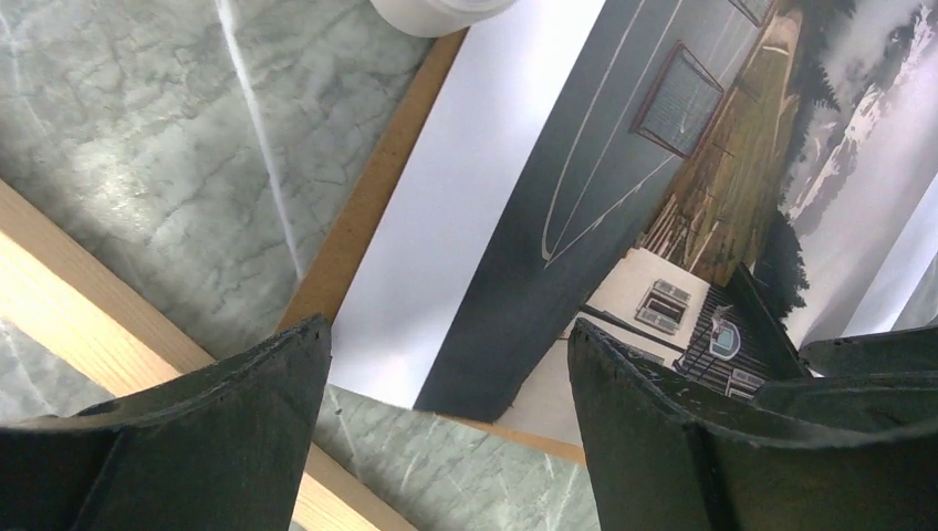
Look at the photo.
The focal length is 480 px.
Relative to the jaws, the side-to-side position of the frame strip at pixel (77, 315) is 8.5 cm to the left.
